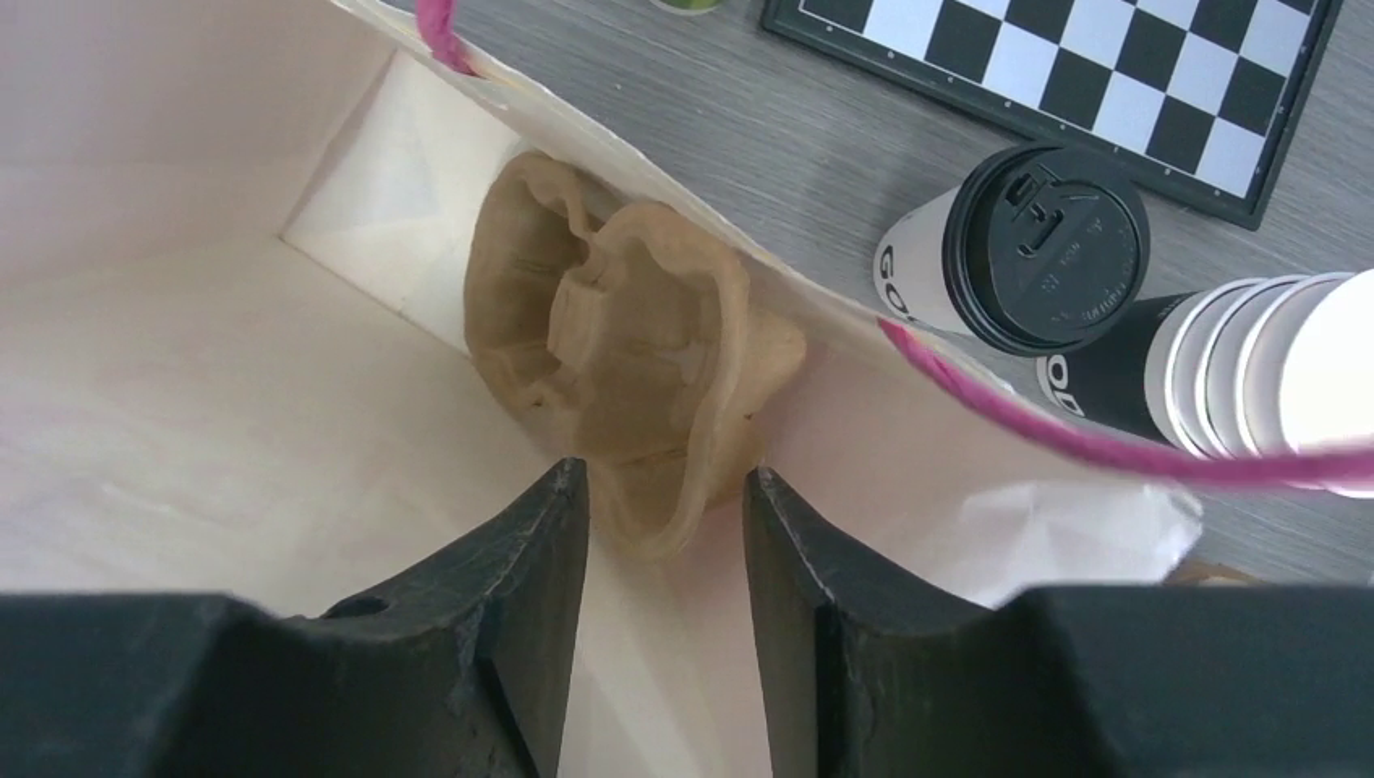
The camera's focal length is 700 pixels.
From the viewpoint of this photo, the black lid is 286 millimeters away.
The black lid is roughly 86 millimeters across.
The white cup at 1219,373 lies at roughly 284 millimeters from the camera.
